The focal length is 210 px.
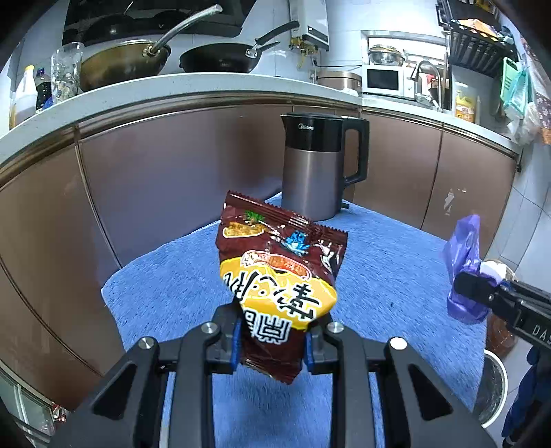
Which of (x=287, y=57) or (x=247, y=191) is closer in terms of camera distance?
(x=247, y=191)

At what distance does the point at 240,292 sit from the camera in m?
0.088

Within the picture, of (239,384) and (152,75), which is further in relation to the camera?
(152,75)

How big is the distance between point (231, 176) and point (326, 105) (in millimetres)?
508

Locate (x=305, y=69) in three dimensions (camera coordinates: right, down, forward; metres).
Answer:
(0.253, -1.248, 1.265)

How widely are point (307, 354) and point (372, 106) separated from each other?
1.169 m

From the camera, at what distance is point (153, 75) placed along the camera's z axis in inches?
17.43

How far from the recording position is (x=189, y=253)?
1.272 feet

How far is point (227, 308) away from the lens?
0.298 feet

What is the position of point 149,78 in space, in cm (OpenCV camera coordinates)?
(-21.8, -27.2, 25.4)

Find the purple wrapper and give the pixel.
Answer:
[465,269]

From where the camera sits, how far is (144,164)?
1.075ft

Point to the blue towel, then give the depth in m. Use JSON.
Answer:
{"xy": [385, 262], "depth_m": 0.352}

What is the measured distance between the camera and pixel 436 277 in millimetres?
302

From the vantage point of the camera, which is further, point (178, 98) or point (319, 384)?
point (178, 98)

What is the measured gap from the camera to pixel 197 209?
1.492 feet

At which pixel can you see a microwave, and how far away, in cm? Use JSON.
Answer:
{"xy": [385, 81], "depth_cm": 108.6}

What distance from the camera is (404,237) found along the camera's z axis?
415 mm

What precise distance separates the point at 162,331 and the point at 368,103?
1.214 metres

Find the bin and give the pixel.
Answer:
[492,389]

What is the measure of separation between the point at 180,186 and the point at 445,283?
55.3 cm
